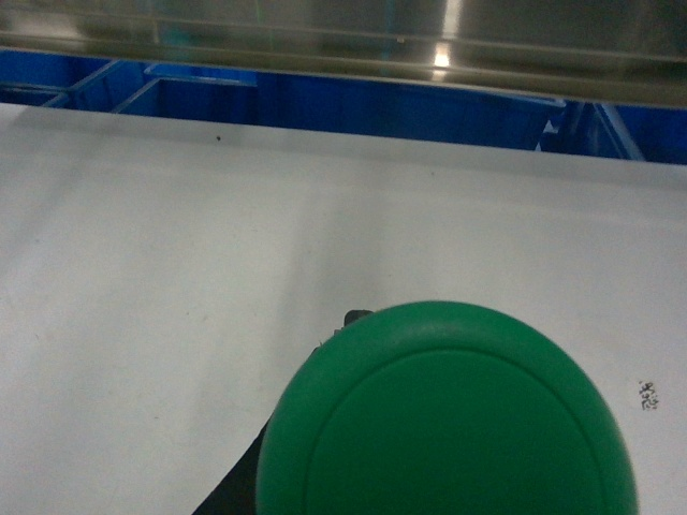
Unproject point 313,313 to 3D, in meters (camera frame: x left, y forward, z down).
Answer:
(0.025, 0.303, 0.033)

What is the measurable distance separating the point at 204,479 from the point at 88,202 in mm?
263

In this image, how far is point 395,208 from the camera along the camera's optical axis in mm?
369

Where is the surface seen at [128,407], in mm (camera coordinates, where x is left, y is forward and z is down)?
(133, 259, 85)

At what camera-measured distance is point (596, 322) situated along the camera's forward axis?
0.996ft

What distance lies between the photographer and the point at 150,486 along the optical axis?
9.11 inches

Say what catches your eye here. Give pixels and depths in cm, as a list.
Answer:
- green button (446, 420): 6.4 cm

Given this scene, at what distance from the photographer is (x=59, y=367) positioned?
27.4 cm

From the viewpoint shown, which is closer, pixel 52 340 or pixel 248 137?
pixel 52 340

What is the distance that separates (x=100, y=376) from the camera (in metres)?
0.271

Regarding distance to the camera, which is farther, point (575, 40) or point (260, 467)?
point (575, 40)

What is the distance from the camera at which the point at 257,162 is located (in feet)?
1.325

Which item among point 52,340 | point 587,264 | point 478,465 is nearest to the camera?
point 478,465

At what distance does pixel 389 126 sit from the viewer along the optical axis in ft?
2.329

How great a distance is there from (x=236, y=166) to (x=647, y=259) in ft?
1.168

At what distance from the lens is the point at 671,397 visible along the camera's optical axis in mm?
270

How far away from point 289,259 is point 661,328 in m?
0.272

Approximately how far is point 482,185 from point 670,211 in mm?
161
